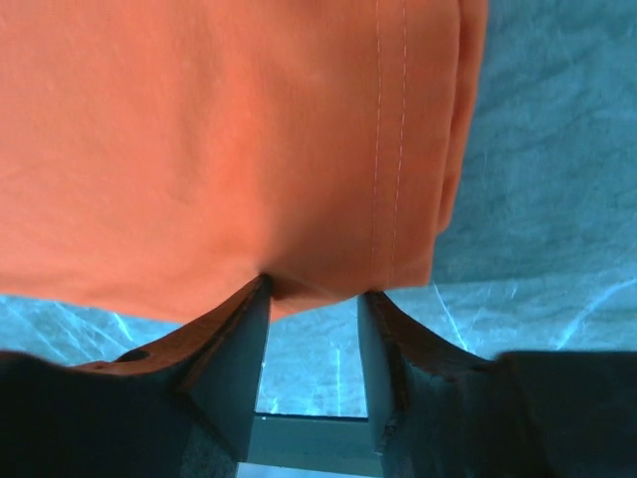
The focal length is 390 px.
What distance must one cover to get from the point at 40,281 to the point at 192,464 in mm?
176

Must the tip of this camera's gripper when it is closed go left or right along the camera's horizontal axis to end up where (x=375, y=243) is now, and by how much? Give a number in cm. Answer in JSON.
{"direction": "right", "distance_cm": 2.1}

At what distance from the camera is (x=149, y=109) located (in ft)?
0.361

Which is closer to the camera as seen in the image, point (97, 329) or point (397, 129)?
point (397, 129)

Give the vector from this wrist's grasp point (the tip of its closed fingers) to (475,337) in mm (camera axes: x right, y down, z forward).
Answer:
(67, 23, 13)

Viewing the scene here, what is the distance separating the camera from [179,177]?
0.127m

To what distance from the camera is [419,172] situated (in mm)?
104

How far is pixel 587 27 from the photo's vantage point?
0.252 feet

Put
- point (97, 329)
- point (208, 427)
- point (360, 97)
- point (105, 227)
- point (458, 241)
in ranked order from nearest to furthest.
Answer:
point (208, 427)
point (360, 97)
point (458, 241)
point (105, 227)
point (97, 329)

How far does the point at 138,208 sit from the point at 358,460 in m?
0.272

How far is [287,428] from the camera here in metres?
0.297

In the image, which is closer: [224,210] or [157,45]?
[157,45]

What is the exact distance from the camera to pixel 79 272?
184 mm

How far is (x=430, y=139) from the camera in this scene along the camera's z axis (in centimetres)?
9.7

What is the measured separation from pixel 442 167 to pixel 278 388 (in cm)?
19.4

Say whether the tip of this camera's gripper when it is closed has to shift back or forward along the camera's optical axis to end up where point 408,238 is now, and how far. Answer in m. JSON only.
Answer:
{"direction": "back", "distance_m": 0.028}

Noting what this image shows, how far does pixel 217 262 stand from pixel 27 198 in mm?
78

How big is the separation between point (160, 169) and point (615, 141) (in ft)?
0.417

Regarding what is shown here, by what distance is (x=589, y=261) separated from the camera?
12.0cm

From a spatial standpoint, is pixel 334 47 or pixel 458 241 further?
pixel 458 241

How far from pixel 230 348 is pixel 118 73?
3.10 inches

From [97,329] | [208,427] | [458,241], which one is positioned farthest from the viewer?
[97,329]

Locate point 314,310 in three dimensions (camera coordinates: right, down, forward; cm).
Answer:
(-0.5, 3.2, 17.1)

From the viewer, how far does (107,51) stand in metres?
0.100

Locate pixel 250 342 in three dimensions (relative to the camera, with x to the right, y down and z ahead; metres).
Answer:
(-0.021, 0.029, 0.107)

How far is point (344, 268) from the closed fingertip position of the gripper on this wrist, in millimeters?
19

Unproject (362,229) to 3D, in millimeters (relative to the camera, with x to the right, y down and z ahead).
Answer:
(11, -2, 123)
